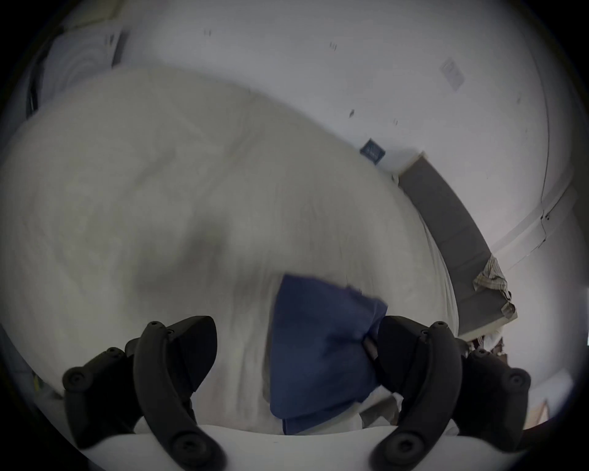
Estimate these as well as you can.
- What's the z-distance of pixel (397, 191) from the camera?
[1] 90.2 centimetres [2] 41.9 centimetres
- [1]
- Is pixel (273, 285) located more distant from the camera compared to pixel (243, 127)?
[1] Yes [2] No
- [2]
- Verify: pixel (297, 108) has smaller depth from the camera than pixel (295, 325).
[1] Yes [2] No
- [2]
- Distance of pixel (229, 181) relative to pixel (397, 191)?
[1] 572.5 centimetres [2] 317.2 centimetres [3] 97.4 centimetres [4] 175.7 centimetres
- [3]
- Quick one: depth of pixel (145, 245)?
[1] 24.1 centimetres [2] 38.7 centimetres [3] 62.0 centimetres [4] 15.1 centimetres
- [4]
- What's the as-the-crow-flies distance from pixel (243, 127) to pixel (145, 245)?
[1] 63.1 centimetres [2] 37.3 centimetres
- [2]
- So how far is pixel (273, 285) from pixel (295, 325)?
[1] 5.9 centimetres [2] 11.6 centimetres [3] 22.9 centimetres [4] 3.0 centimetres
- [1]
